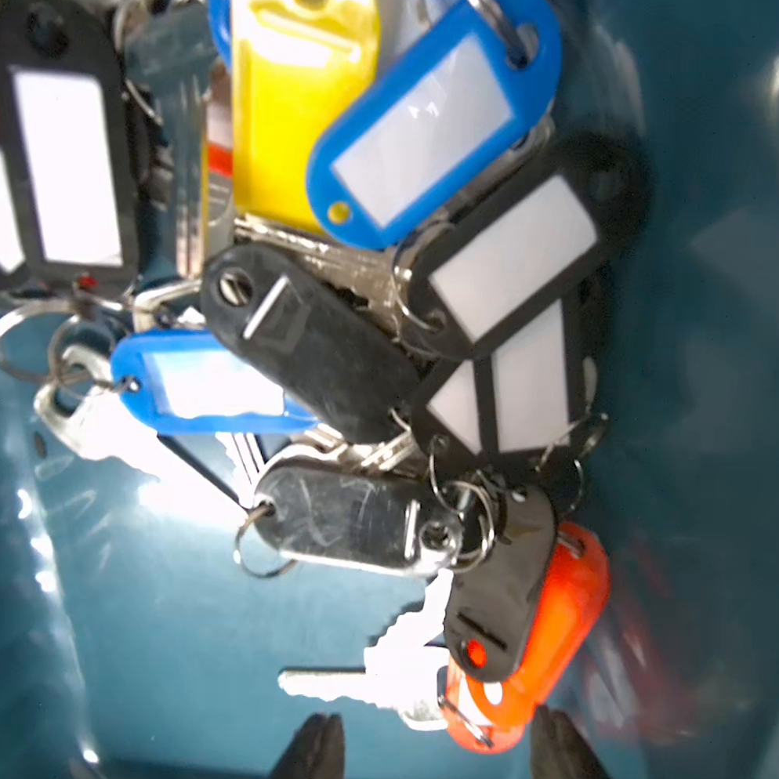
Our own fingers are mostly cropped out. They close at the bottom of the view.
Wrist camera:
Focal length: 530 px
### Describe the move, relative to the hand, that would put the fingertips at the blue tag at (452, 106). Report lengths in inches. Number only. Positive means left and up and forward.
(0.0, 3.7, 1.5)

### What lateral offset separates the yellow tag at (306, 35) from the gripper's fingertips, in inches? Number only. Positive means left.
0.8

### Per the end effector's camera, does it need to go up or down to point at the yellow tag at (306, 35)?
up

